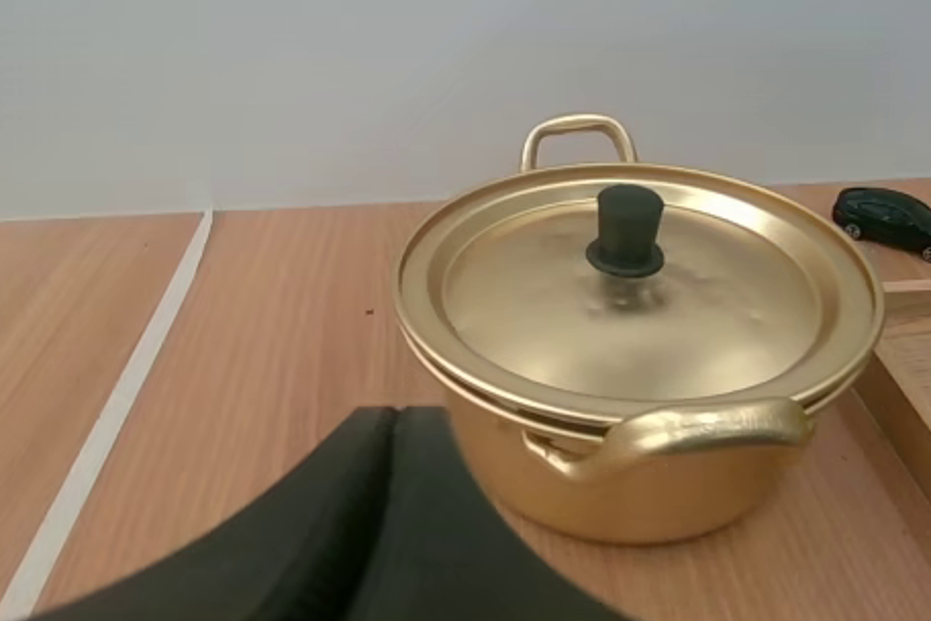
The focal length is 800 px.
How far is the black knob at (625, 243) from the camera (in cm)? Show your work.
Physical span ≈ 3.3 cm
Opposite edges: (624, 278), (627, 185)
Apparent span = √((627 - 624)² + (278 - 185)²) = 93 px
Depth = focal length × physical span / apparent span = 800 × 3.3 / 93 = 28.4 cm
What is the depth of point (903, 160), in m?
0.50
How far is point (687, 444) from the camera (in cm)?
19.1
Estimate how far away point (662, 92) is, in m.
0.48
